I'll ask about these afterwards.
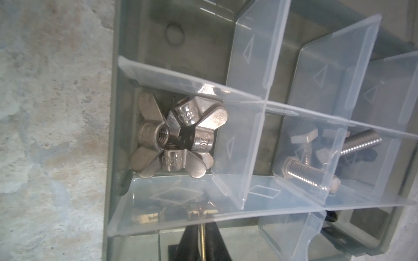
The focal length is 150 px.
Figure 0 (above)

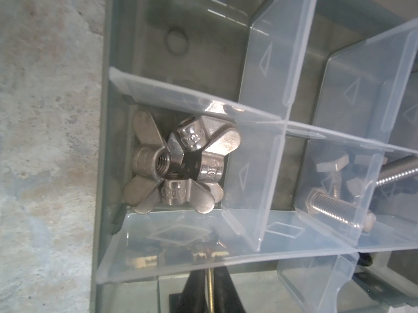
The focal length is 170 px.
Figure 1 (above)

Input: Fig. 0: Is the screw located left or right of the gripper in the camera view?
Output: right
